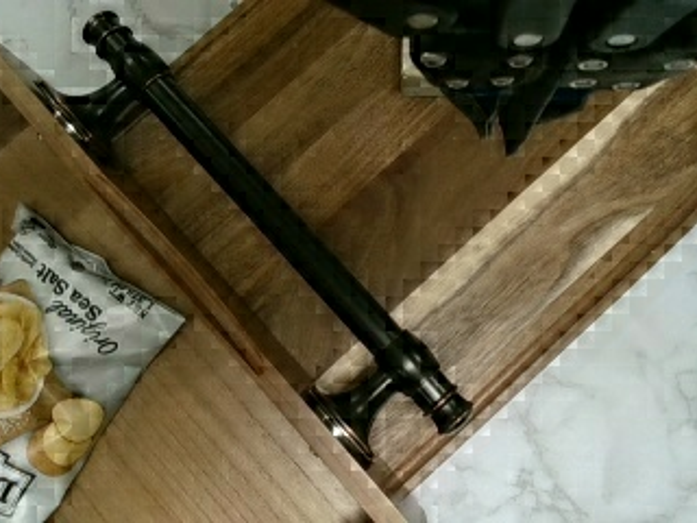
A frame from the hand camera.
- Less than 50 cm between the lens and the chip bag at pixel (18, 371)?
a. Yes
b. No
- a
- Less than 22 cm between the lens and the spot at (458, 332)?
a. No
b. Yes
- a
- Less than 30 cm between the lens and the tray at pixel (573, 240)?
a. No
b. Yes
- a
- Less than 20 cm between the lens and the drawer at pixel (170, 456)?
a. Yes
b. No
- b
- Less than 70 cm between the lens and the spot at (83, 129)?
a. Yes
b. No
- a
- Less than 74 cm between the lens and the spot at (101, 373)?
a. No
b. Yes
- b
